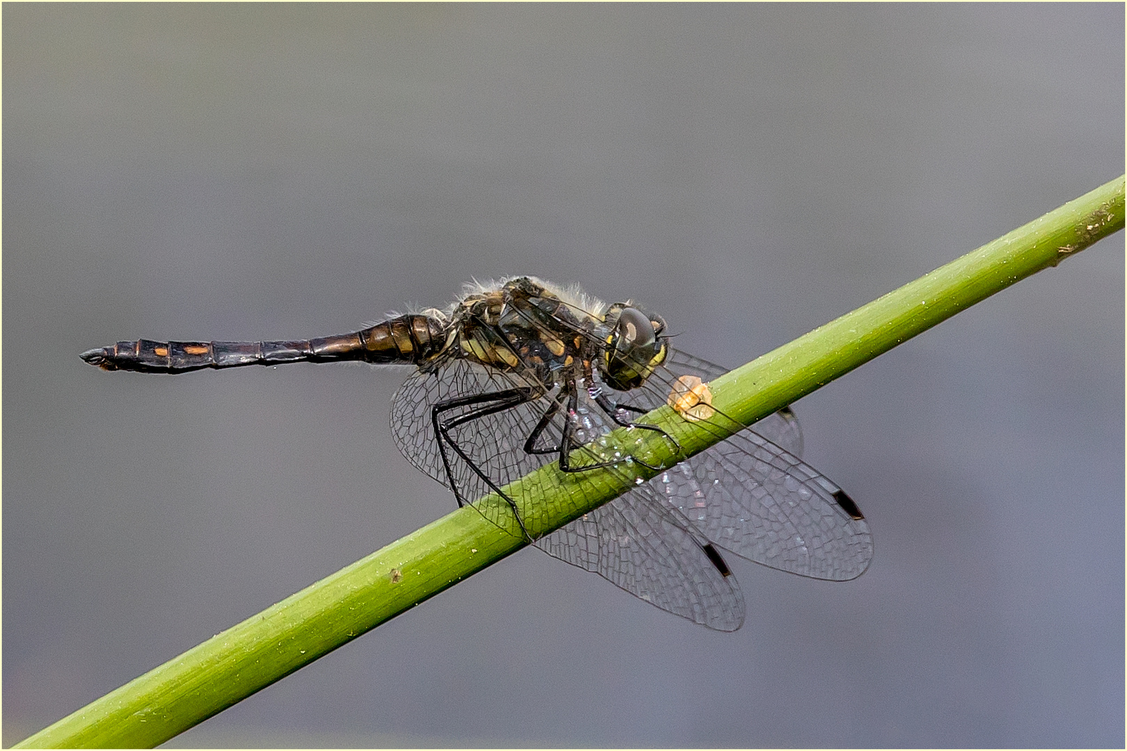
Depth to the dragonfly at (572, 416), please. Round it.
5 centimeters
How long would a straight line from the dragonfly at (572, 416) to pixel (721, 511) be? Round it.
1 centimeter
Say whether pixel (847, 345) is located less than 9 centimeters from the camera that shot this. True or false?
True
